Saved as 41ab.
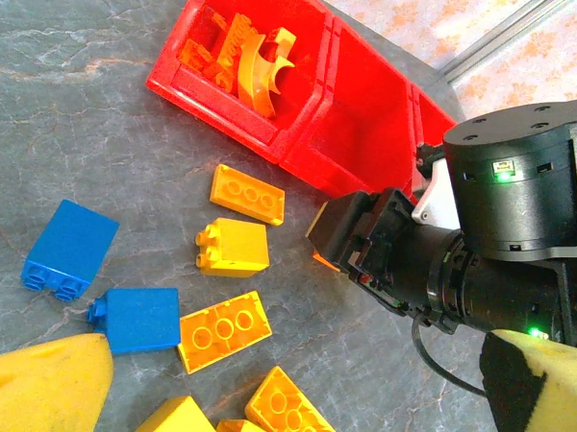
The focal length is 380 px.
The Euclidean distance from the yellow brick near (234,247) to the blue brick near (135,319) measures 7.9 cm.
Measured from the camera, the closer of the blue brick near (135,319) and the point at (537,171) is the point at (537,171).
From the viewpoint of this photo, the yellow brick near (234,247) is 25.6 cm away.
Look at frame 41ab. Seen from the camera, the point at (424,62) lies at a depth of 73.4 cm.
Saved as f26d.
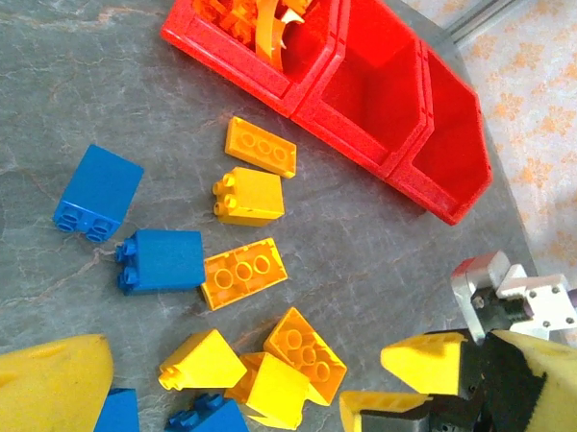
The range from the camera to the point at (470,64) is 78.4 cm.
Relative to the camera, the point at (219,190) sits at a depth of 27.5 cm.
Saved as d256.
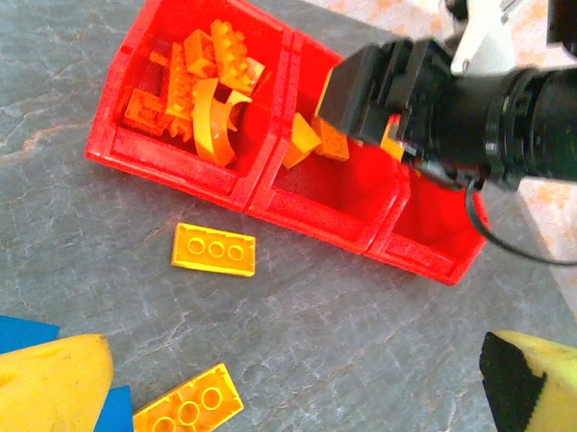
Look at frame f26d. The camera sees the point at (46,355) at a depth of 8.1 cm.
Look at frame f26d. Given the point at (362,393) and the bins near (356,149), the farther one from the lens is the bins near (356,149).
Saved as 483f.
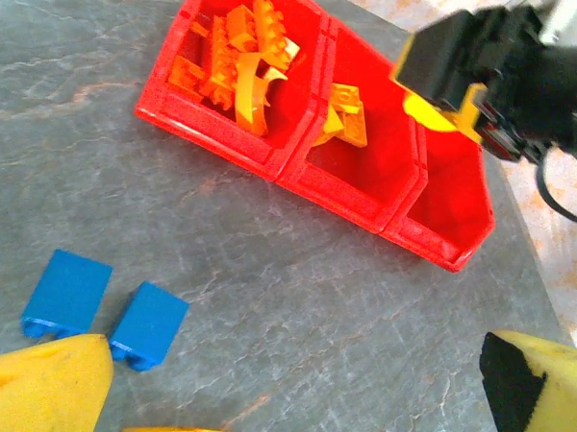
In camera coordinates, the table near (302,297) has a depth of 32.4 cm.
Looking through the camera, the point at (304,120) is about 30.0 cm away.
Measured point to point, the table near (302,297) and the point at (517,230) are 46.7 cm apart.
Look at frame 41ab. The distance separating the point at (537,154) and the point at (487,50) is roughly 72.7 cm.
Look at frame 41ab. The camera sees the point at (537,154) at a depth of 14.9 cm.
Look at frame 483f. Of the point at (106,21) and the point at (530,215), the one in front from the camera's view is the point at (106,21).
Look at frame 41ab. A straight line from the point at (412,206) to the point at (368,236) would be 4.3 cm long.
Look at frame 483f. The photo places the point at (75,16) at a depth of 29.8 cm.
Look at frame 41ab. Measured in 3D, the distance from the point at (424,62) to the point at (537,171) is 66.8 cm.
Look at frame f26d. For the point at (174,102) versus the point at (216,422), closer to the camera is the point at (216,422).
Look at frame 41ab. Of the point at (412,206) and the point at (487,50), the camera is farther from the point at (487,50).
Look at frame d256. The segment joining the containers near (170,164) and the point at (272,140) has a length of 7.8 cm.
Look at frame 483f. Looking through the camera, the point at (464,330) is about 43.5 cm away.
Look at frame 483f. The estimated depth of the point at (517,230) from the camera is 61.5 cm.
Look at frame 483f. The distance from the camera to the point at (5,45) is 26.0 cm.
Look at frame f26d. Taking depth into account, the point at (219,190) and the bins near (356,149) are 14.7 cm apart.
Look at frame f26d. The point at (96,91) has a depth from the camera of 25.5 cm.
